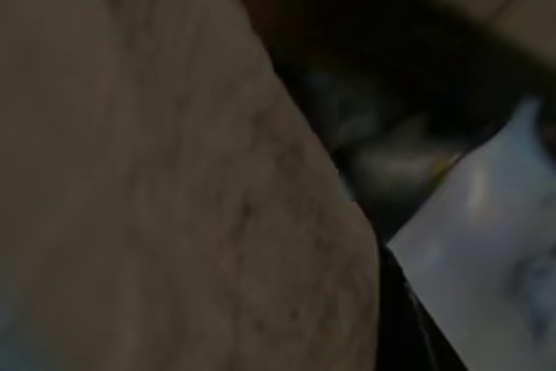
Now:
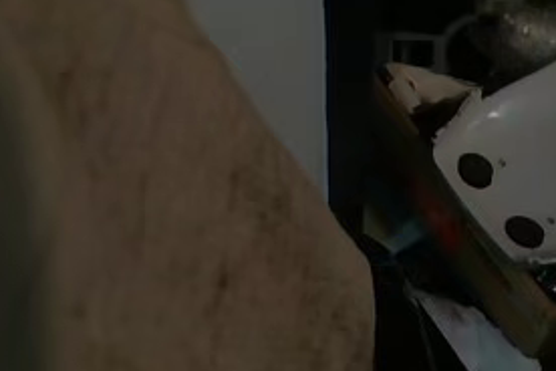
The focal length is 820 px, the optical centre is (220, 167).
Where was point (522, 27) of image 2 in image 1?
[381, 163]
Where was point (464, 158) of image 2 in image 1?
hidden
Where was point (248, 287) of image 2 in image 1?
moved
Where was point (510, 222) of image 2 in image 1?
out of view
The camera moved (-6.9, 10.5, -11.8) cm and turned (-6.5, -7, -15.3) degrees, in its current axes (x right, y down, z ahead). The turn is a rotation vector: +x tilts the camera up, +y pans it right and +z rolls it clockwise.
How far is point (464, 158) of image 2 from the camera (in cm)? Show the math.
Same point in image 1: hidden, so can't triangulate
Depth by eye ~ 69.9 cm
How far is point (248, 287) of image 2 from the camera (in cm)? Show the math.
Same point in image 1: it moved, so can't triangulate
Depth by eye ~ 6.6 cm
